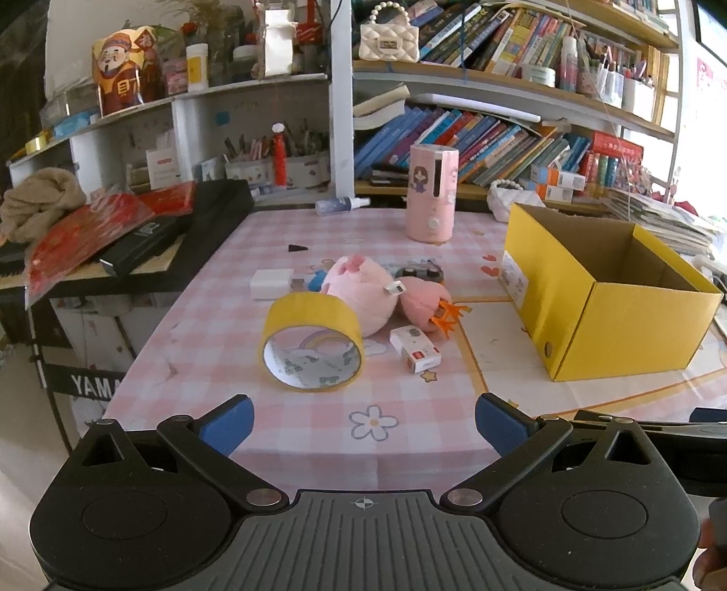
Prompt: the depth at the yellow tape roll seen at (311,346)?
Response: That's 13.9 inches.

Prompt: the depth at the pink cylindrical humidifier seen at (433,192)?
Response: That's 20.9 inches.

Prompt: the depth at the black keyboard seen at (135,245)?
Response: That's 19.1 inches.

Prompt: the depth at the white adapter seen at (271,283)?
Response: That's 16.5 inches.

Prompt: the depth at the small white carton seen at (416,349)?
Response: That's 12.9 inches.

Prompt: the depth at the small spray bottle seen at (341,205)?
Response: That's 27.5 inches.

